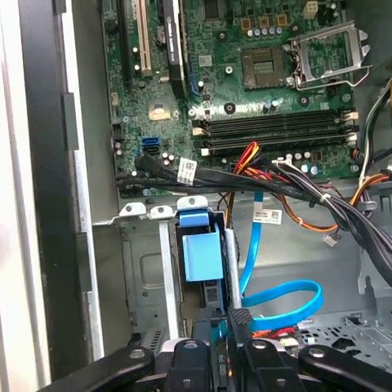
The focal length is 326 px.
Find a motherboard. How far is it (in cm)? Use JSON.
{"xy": [249, 73], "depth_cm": 32.6}
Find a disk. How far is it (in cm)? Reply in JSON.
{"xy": [202, 255], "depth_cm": 18.4}
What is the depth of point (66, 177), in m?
0.169
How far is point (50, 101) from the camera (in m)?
0.169
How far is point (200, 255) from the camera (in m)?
0.184
